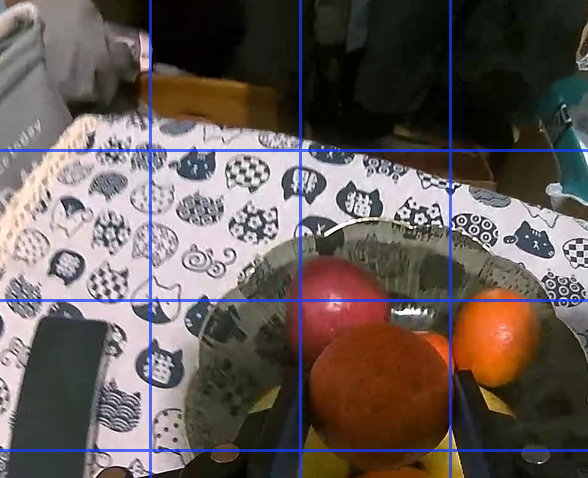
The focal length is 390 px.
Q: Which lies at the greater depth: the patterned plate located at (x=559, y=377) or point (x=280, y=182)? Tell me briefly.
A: That's point (x=280, y=182).
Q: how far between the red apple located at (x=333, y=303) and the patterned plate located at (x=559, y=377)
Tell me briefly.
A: That's roughly 157 mm.
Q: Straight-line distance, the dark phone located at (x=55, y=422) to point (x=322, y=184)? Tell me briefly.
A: Around 280 mm.
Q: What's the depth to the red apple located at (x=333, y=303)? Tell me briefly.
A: Maybe 207 mm.
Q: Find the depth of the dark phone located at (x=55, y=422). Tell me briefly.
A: About 218 mm from the camera.
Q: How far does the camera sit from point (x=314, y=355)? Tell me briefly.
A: 209 mm, roughly.
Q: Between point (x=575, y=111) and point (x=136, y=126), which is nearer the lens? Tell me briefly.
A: Point (x=136, y=126).
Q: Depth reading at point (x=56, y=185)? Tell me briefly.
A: Its depth is about 343 mm.
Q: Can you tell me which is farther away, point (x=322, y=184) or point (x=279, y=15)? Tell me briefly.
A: Point (x=279, y=15), I'd say.
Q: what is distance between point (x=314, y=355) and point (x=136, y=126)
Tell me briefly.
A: Around 311 mm, point to point.
